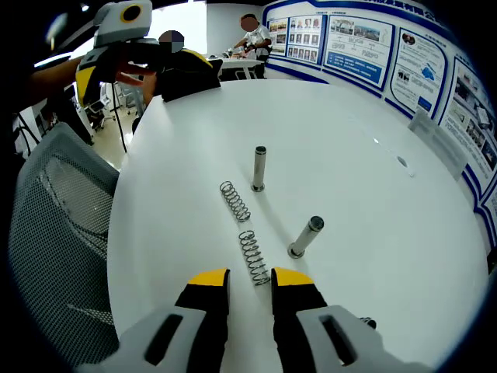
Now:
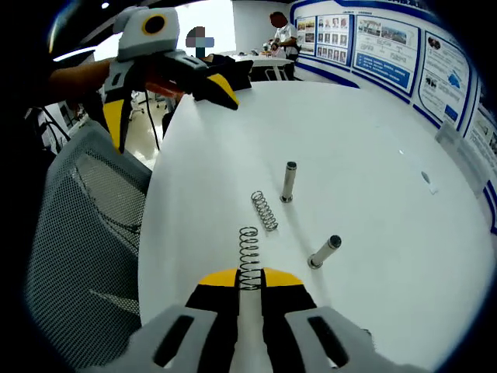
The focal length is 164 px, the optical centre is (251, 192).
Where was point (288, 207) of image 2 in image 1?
[260, 195]
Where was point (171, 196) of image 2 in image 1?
[138, 194]
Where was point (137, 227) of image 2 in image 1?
[106, 233]
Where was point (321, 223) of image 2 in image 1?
[298, 210]
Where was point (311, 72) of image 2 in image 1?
[282, 72]
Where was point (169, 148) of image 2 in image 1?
[138, 146]
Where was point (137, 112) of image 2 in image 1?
[108, 119]
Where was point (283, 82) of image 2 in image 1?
[254, 80]
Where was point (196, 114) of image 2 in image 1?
[165, 114]
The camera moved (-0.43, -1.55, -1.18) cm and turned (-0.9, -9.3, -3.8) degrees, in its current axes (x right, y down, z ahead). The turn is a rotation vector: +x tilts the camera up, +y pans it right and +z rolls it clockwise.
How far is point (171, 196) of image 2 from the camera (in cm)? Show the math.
In image 1: (138, 194)
Lens distortion: too large to triangulate
Depth ≈ 22.9 cm
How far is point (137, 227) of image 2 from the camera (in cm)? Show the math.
In image 1: (106, 233)
Lens distortion: too large to triangulate
Depth ≈ 22.3 cm
